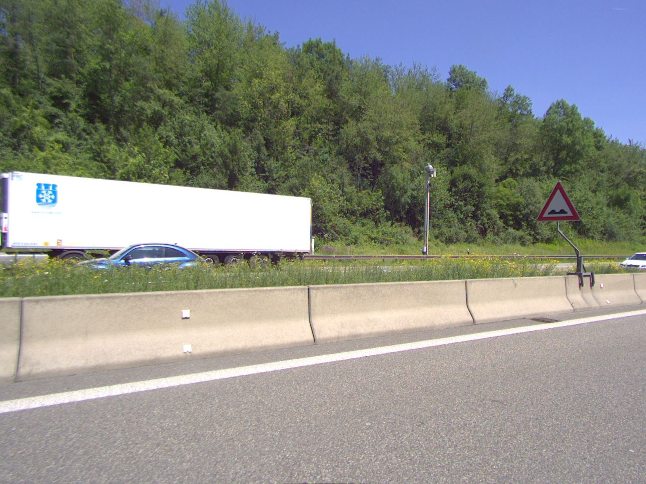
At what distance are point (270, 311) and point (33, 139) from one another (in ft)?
107

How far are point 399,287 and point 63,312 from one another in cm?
494

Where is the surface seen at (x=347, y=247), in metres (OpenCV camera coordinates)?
(2.01, 0.46, 33.07)

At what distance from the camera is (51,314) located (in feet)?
14.5

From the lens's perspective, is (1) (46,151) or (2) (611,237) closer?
(1) (46,151)

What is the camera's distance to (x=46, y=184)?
18.4m

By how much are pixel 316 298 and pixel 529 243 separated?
183ft

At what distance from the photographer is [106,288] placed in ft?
17.8

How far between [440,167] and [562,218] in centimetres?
4237

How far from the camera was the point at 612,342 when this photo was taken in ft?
20.5

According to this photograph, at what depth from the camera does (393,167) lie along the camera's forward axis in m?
43.4

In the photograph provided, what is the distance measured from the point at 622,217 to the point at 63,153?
79959mm

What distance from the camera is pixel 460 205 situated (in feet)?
156

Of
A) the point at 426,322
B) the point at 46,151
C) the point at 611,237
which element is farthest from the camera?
the point at 611,237

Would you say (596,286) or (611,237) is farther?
(611,237)

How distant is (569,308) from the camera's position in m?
9.43

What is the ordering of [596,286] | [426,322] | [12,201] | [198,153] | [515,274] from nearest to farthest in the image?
1. [426,322]
2. [515,274]
3. [596,286]
4. [12,201]
5. [198,153]

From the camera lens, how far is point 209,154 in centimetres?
3616

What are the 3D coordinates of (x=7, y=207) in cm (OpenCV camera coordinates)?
(-1242, -129, 1585)

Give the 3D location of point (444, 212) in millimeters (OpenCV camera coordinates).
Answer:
(14655, -3419, 47819)

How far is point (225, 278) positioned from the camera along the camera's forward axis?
6.41 m

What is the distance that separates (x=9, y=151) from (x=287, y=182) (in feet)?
69.5

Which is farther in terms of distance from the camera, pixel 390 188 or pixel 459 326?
pixel 390 188
